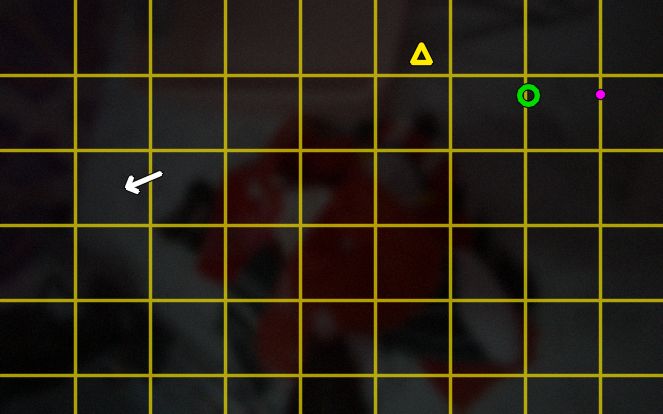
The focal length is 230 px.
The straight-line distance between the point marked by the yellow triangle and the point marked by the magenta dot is 5.4 inches.
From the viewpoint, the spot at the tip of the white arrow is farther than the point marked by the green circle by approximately 7.7 inches.
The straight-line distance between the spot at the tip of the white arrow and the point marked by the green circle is 21.1 inches.
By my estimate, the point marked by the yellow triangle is 8.8 inches from the camera.
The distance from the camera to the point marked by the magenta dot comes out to 6.9 inches.
